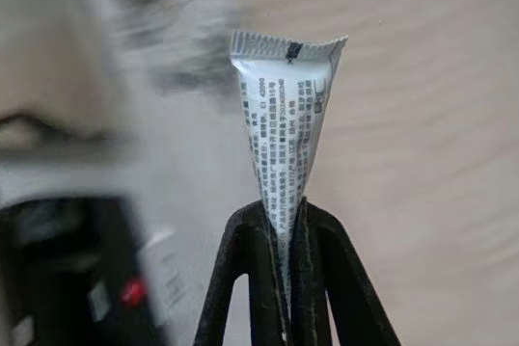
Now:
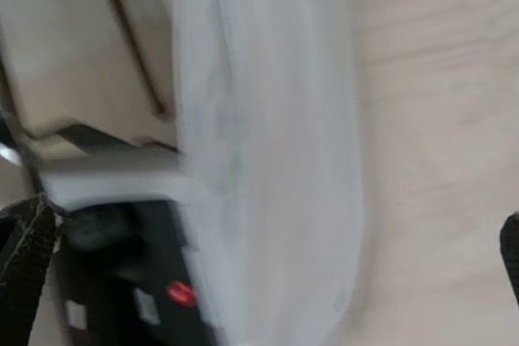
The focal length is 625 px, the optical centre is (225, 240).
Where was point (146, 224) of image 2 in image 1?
[99, 216]
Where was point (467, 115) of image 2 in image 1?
[393, 194]
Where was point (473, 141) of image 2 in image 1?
[397, 220]
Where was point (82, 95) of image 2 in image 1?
[36, 74]
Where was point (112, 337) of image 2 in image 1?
[62, 327]
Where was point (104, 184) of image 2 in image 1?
[57, 176]
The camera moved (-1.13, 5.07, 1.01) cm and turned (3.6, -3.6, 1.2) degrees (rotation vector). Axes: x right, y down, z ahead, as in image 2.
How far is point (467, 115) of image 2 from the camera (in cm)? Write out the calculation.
In image 1: (393, 194)
Lens distortion: small
Without the rotation = (393, 194) rotated by (-3.6, 3.6, -1.2) degrees = (435, 229)
Shift in y = 229 − 115 = 114 px
Pixels from centre = 229 − 240 = -11 px
Depth = (focal length × move down − pixels from centre × move ahead) / shift = (625 × 5.07 − (-11) × 1.01) / 114 = (3168.75 − (-11.11)) / 114 = 3179.86 / 114 = 27.9 cm
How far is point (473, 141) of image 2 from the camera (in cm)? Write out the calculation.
In image 1: (397, 220)
Lens distortion: small
Without the rotation = (397, 220) rotated by (-3.6, 3.6, -1.2) degrees = (440, 255)
Shift in y = 255 − 141 = 114 px
Pixels from centre = 255 − 240 = 15 px
Depth = (focal length × move down − pixels from centre × move ahead) / shift = (625 × 5.07 − 15 × 1.01) / 114 = (3168.75 − 15.15) / 114 = 3153.6 / 114 = 27.7 cm
